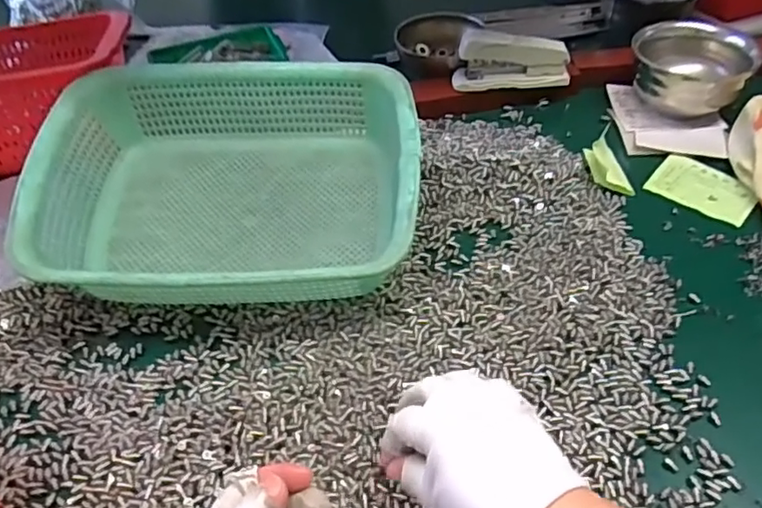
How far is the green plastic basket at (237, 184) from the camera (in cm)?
48.8
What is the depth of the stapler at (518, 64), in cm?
63.3
